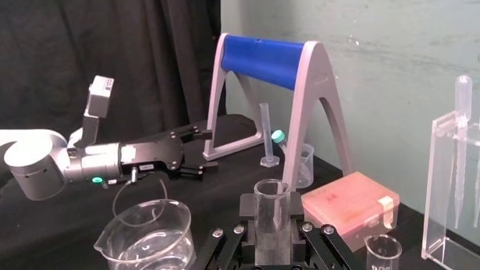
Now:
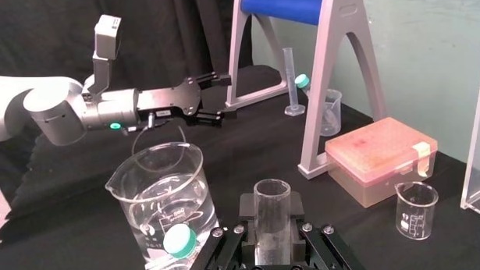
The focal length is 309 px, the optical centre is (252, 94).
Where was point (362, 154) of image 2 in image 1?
[334, 208]
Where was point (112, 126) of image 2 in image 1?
[93, 179]
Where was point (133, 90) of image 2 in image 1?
[117, 145]
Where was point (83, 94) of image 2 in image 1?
[68, 148]
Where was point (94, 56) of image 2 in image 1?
[85, 114]
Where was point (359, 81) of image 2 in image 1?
[328, 131]
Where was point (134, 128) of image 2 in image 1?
[115, 181]
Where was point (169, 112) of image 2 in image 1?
[152, 166]
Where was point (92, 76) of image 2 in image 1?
[79, 132]
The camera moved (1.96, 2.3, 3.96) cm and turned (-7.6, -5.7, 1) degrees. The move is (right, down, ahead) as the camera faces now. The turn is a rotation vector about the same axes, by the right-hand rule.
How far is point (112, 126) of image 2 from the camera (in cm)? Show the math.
In image 1: (93, 179)
Lens distortion: small
Corrected for the turn = (93, 179) rotated by (7.6, 5.7, -1) degrees = (135, 136)
Parallax in x = 135 − 112 = 23 px
Pixels from centre = 135 − 252 = -117 px
Depth = (focal length × move right − pixels from centre × move ahead) / parallax = (309 × 1.96 − (-117) × 3.96) / 23 = (605.64 − (-463.32)) / 23 = 1068.96 / 23 = 46.5 cm
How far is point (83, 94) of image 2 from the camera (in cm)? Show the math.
In image 1: (68, 148)
Lens distortion: small
Corrected for the turn = (68, 148) rotated by (7.6, 5.7, -1) degrees = (110, 108)
Parallax in x = 110 − 83 = 27 px
Pixels from centre = 110 − 252 = -142 px
Depth = (focal length × move right − pixels from centre × move ahead) / parallax = (309 × 1.96 − (-142) × 3.96) / 27 = (605.64 − (-562.32)) / 27 = 1167.96 / 27 = 43.3 cm
